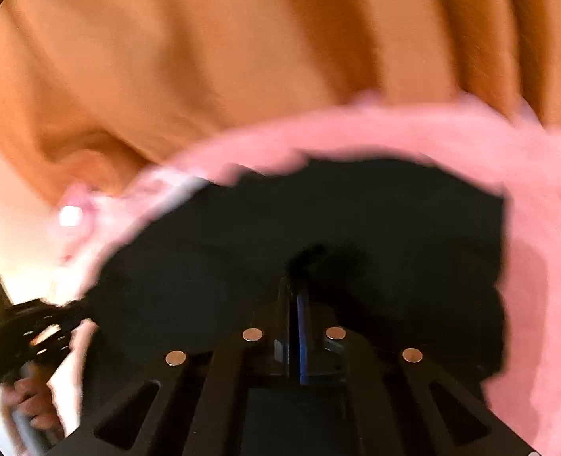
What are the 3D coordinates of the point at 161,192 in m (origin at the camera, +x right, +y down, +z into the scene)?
(-0.174, -0.052, 0.327)

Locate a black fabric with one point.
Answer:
[330,212]

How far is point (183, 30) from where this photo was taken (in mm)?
178

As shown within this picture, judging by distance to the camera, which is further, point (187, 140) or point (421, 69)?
point (187, 140)

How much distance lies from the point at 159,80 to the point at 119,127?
101 millimetres

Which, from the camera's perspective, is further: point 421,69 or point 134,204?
point 134,204

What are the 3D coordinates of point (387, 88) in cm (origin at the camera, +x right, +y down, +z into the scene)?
(11.1, -14.6, 20.8)

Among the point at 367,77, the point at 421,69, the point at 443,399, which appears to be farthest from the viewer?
the point at 367,77

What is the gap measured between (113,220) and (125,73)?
25.0 centimetres

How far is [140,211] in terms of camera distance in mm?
331

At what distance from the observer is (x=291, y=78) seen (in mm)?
229

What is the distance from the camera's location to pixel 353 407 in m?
0.048

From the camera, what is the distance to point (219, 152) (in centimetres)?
29.6

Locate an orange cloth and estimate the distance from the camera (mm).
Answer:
(250, 38), 191 mm

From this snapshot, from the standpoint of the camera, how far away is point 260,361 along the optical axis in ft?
0.240

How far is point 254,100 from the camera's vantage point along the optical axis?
0.263 m

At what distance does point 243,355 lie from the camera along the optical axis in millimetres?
72

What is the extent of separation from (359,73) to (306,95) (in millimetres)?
65

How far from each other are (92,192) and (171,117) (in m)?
0.298
